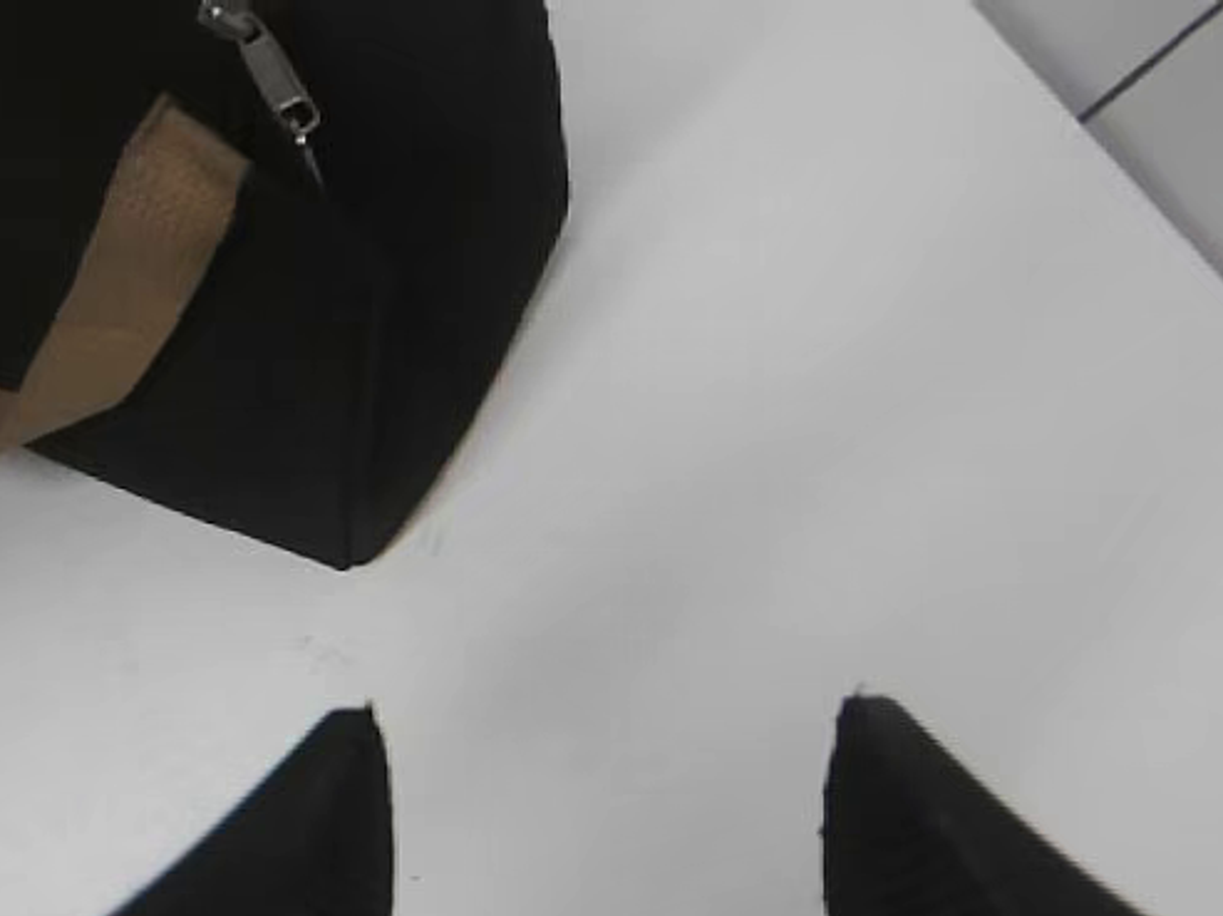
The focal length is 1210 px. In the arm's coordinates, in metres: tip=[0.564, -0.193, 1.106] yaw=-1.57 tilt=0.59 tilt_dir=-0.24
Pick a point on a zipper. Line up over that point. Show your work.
Zipper: at (269, 75)
Going straight down, the gripper lands at: (458, 752)
Offset right in the picture ≈ -0.051 m
Offset up in the picture ≈ 0.149 m
Picture right, in the arm's axes = (cos(yaw), sin(yaw)) = (cos(-1.57), sin(-1.57)) = (0.001, -1.000)
Picture up, in the arm's axes = (-sin(yaw), cos(yaw)) = (1.000, 0.001)
Move = offset right × picture right + offset up × picture up = -0.051 × (0.001, -1.000) + 0.149 × (1.000, 0.001) = (0.149, 0.051) m
New position = tip + move = (0.564, -0.193) + (0.149, 0.051) = (0.713, -0.142) m
Distance to move = √(0.149² + 0.051²) = 0.157 m
Lined up before the move (within 0.02 m)? 0.157 ≥ 0.02, so no
